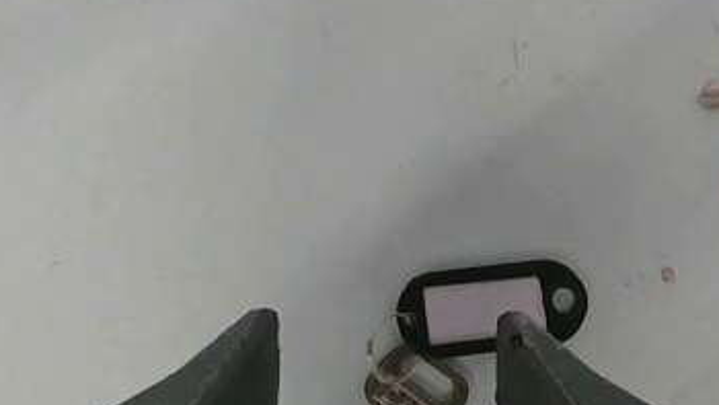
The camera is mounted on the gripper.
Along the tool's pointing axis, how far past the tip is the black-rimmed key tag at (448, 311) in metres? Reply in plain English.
Around 0.03 m forward.

